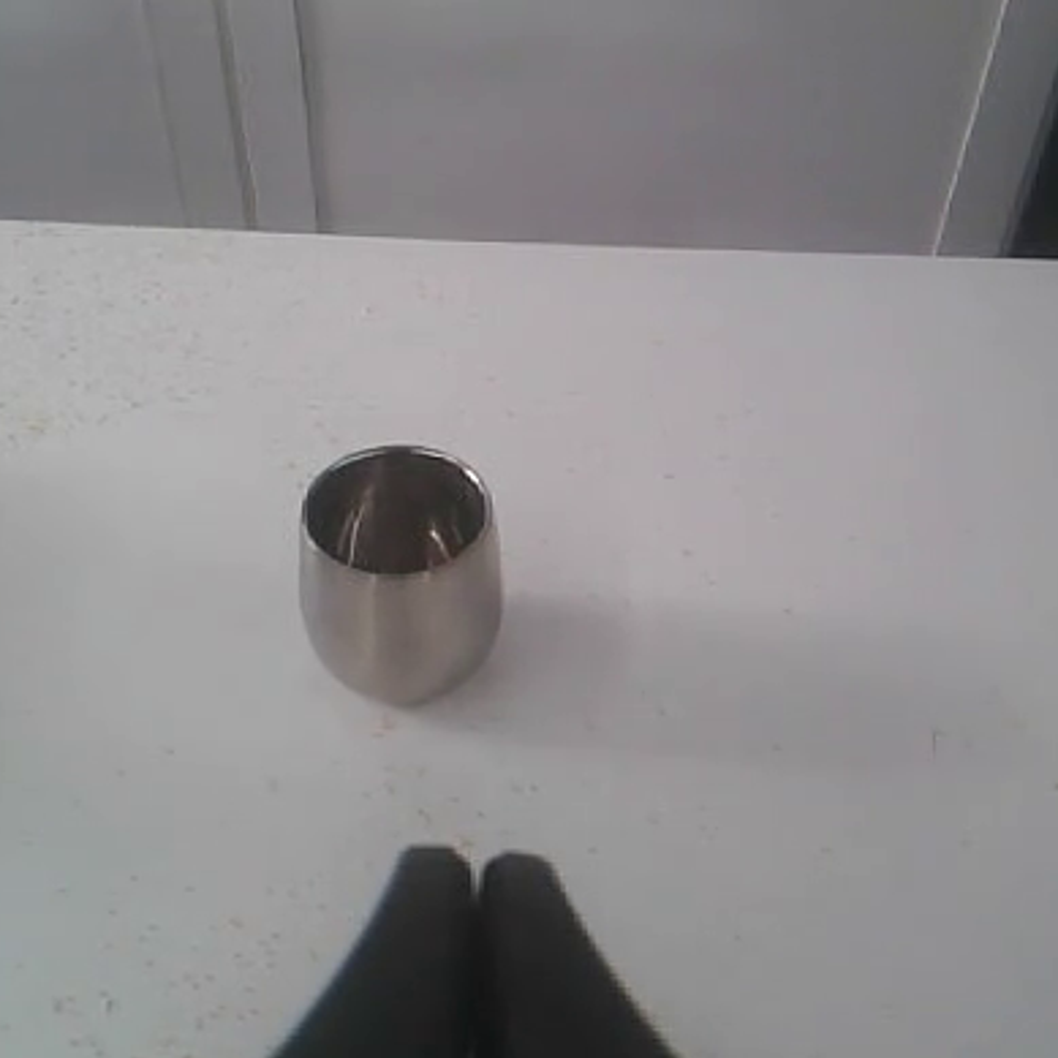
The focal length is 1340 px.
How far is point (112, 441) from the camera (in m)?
0.611
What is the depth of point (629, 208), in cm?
113.3
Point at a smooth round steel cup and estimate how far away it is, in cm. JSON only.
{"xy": [384, 537], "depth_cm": 50.0}
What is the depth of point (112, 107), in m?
1.109
